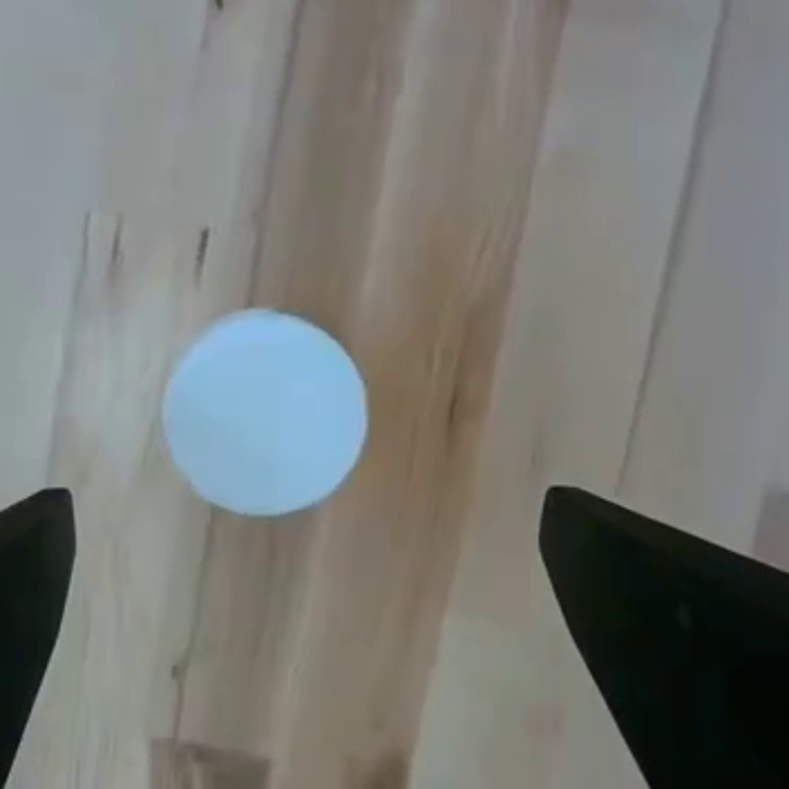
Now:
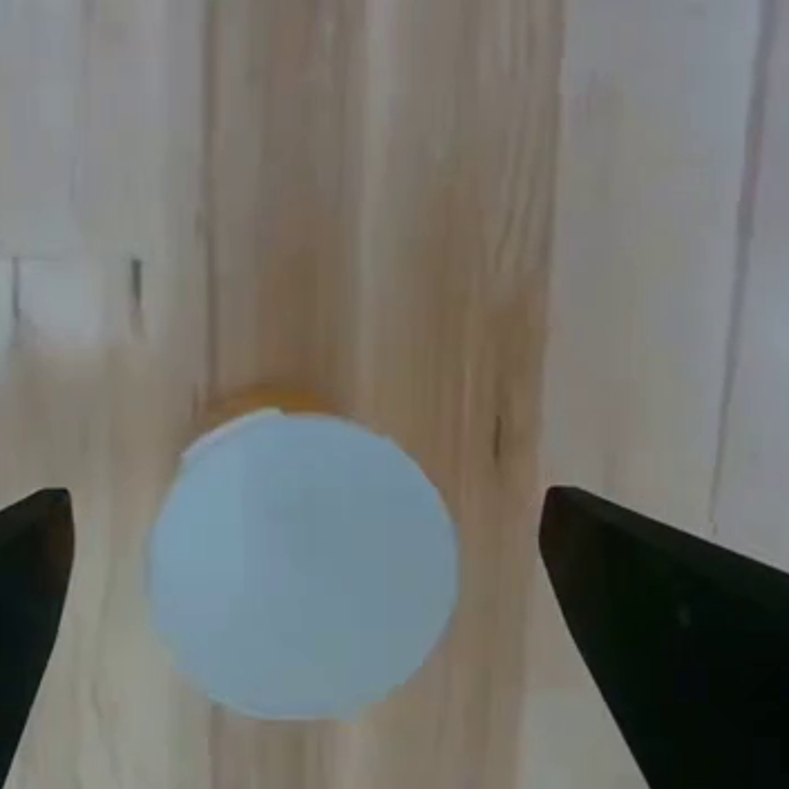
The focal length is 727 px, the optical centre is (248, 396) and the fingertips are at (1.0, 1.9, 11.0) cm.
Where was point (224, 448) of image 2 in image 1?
[229, 333]
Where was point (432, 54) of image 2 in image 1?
[445, 118]
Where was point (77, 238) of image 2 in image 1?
[165, 210]
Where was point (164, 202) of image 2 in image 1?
[232, 193]
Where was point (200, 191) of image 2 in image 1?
[259, 190]
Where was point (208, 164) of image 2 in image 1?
[268, 171]
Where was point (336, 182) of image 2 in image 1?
[359, 198]
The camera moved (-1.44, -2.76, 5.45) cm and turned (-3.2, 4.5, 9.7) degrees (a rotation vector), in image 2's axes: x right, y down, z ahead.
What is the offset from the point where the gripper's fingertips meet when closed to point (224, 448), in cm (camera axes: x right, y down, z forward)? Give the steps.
In image 1: (229, 333)
Lens distortion: small
With the camera's turn undone = (229, 333) rotated by (3.2, -4.5, -9.7) degrees = (158, 301)
Shift in y = 301 - 448 = -147 px
Pixels from centre = 301 - 396 = -95 px
Depth = (focal length * move down - pixels from centre * move ahead) / shift = (727 * (-2.76) - (-95) * 5.45) / (-147) = (-2006.52 - (-517.75)) / (-147) = -1488.77 / (-147) = 10.1 cm
Right of the camera = (x - centre x) * depth / focal length = (224 - 248) * 10.1 / 727 = -0.3 cm
Down from the camera = (y - centre y) * depth / focal length = (448 - 396) * 10.1 / 727 = 0.7 cm
From the fingertips = (right, down, depth) - fingertips = (-0.3, 0.7, 10.1) - (1.0, 1.9, 11.0) = (-1.3, -1.2, -0.9) cm
Is that point where the fingertips would close? maybe
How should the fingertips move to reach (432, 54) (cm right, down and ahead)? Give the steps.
In image 1: (445, 118)
Lens distortion: small
With the camera's turn undone = (445, 118) rotated by (3.2, -4.5, -9.7) degrees = (336, 50)
Shift in x = 336 - 432 = -96 px
Pixels from centre = 336 - 248 = 88 px
Depth = (focal length * move right - pixels from centre * move ahead) / shift = (727 * (-1.44) - 88 * 5.45) / (-96) = (-1046.88 - 479.6) / (-96) = -1526.48 / (-96) = 15.9 cm
Right of the camera = (x - centre x) * depth / focal length = (432 - 248) * 15.9 / 727 = 4.0 cm
Down from the camera = (y - centre y) * depth / focal length = (54 - 396) * 15.9 / 727 = -7.5 cm
From the fingertips = (right, down, depth) - fingertips = (4.0, -7.5, 15.9) - (1.0, 1.9, 11.0) = (3.0, -9.4, 4.9) cm
Is that point where the fingertips would close? no
